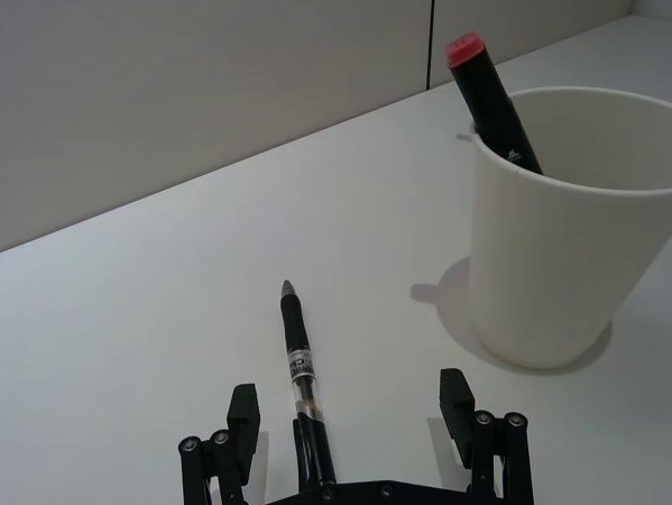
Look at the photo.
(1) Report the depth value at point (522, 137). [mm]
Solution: 177 mm.
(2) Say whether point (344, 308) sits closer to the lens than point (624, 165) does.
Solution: No.
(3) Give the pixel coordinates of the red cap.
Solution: (465, 49)
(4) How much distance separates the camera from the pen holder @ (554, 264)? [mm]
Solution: 172 mm.
